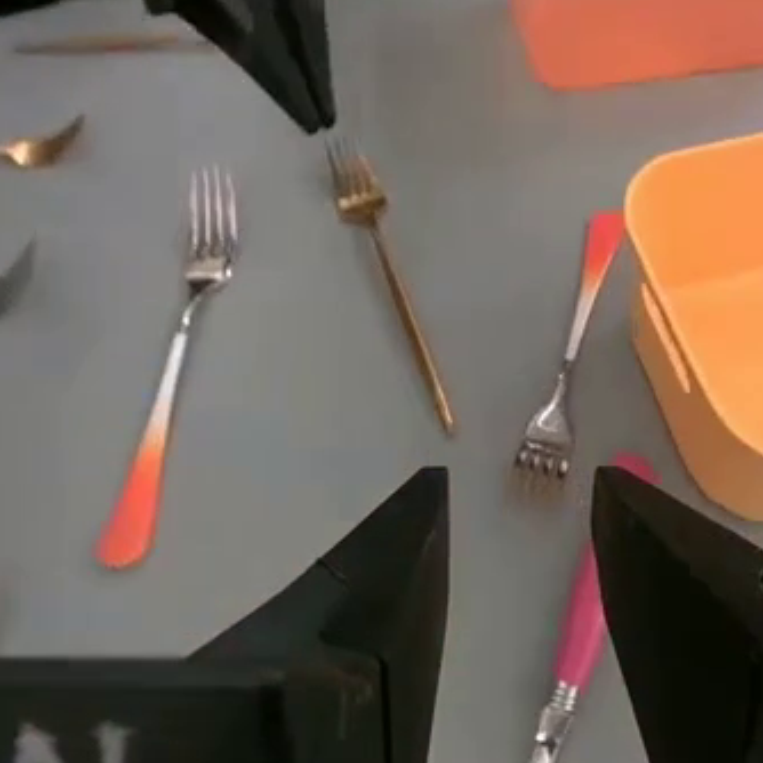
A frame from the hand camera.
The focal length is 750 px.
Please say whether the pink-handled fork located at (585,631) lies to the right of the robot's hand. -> Yes
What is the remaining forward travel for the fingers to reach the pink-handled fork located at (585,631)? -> Something like 12.4 cm.
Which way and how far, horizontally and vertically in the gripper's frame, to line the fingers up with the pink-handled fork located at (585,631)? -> It's 3.0 cm right and 12.2 cm down in the gripper's frame.
